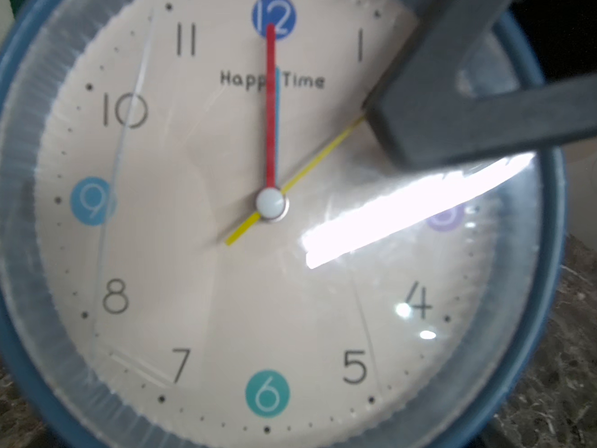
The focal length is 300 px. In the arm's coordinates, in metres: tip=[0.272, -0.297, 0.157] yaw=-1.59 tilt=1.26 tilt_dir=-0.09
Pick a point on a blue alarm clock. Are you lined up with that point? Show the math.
Blue alarm clock: at (267, 209)
Spot straight below the gripper: (270, 389)
Gap right in the picture ≈ -0.011 m
Gap up in the picture ≈ 0.021 m
Picture right, in the arm's axes = (cos(yaw), sin(yaw)) = (cos(-1.59), sin(-1.59)) = (-0.019, -1.000)
Picture up, in the arm's axes = (-sin(yaw), cos(yaw)) = (1.000, -0.019)
Move = gap right × picture right + gap up × picture up = -0.011 × (-0.019, -1.000) + 0.021 × (1.000, -0.019) = (0.021, 0.011) m
New position = tip + move = (0.272, -0.297) + (0.021, 0.011) = (0.293, -0.286) m
Length of the move = √(0.021² + 0.011²) = 0.024 m
Lined up (within 0.02 m)? 0.024 ≥ 0.02, so no
